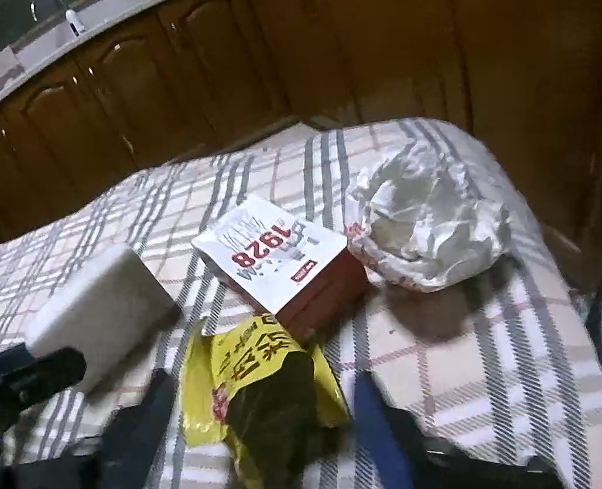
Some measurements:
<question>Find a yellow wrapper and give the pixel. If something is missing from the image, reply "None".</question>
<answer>(253, 396)</answer>
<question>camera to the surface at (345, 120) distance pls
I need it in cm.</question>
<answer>115.4</answer>
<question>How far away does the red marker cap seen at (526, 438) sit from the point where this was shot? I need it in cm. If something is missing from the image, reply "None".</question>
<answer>None</answer>
